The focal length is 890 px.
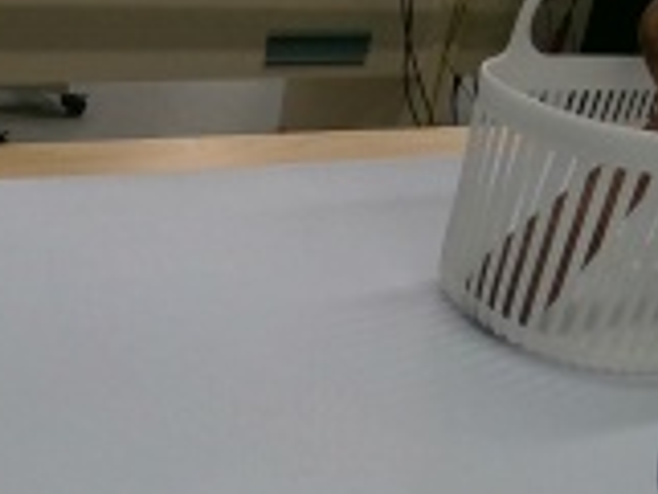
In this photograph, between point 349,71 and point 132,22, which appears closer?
point 132,22

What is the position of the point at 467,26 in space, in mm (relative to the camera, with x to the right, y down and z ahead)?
(247, -412, 1761)

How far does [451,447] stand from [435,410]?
0.062 feet

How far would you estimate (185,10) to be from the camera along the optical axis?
151.4cm

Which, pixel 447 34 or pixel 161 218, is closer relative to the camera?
pixel 161 218

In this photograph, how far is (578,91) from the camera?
39.3cm

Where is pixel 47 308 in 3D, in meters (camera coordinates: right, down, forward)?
(-0.105, 0.023, 0.319)

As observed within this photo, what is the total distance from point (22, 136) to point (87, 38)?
579mm

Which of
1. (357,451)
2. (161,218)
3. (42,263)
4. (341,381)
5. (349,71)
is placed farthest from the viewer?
(349,71)

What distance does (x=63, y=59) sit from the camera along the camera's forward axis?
1.46 m

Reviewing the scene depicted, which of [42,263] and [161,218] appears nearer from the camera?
[42,263]

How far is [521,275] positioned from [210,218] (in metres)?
0.14

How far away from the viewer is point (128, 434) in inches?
10.50

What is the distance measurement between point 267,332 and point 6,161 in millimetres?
241

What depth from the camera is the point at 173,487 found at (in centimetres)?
24.9

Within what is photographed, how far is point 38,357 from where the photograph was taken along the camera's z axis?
293 mm

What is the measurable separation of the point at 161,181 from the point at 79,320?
0.457ft

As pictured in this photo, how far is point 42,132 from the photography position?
1.99 m

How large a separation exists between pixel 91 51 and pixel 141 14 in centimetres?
10.3

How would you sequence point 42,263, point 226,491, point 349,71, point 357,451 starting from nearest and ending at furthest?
point 226,491, point 357,451, point 42,263, point 349,71

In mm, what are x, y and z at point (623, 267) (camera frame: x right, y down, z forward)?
(97, 7, 328)

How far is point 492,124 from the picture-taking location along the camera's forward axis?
0.34m

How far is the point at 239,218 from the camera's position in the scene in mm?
418
